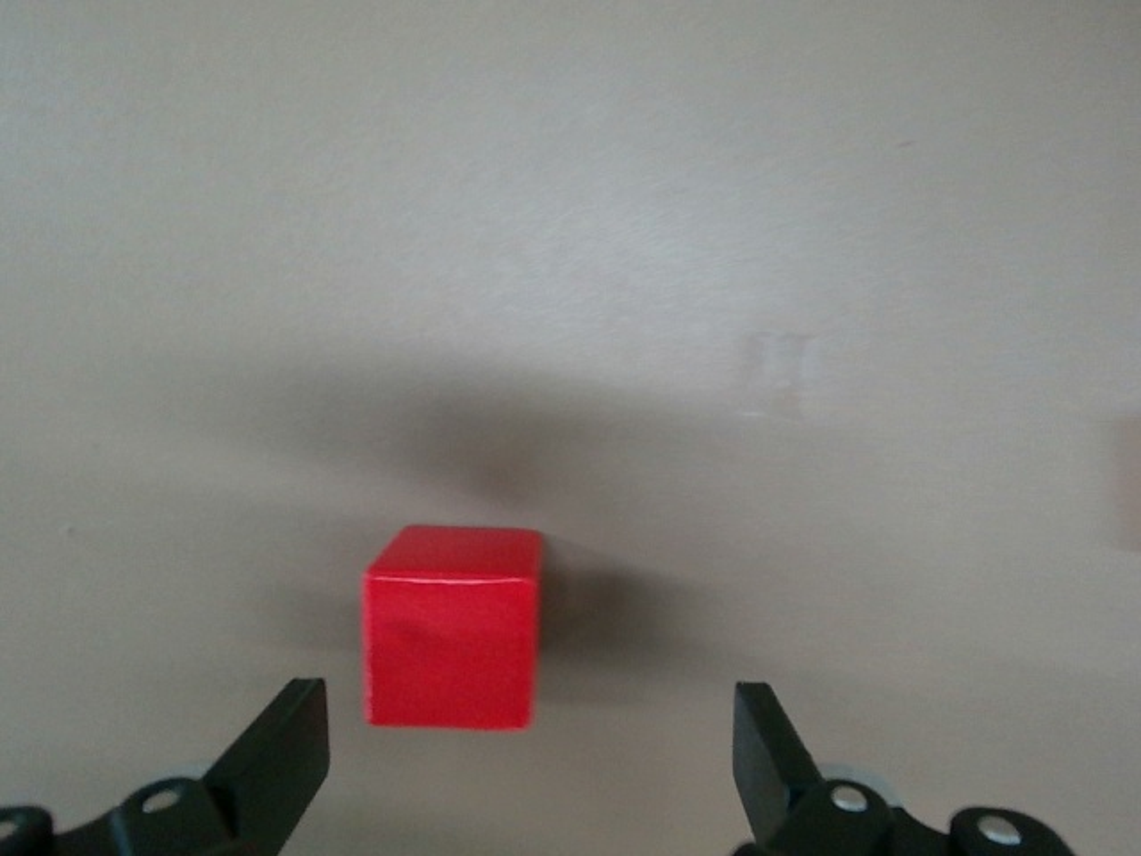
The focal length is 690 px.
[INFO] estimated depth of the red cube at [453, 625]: 0.181 meters
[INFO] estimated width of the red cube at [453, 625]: 0.046 meters
